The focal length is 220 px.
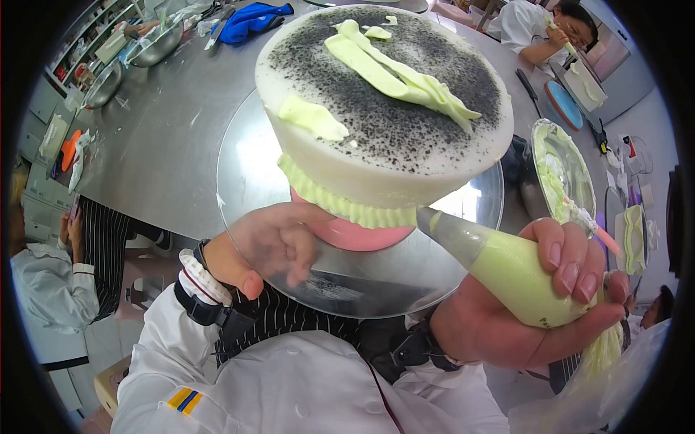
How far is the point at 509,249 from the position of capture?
0.087 meters

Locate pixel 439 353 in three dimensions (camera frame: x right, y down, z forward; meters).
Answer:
(0.088, 0.124, 0.171)

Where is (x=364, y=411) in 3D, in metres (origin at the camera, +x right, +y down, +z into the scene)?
(0.020, 0.202, 0.173)

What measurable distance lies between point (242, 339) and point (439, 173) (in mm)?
511

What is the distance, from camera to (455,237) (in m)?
0.105

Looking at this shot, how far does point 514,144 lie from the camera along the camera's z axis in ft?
0.975

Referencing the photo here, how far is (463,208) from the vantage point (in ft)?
0.958

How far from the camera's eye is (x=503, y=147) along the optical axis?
8.4cm

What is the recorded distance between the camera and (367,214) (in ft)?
0.413

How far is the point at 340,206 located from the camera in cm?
12.5

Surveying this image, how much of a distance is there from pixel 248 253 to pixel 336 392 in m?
0.188

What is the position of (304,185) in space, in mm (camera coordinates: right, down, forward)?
(-23, -21, 122)

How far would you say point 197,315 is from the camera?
208mm

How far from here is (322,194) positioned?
4.85 inches
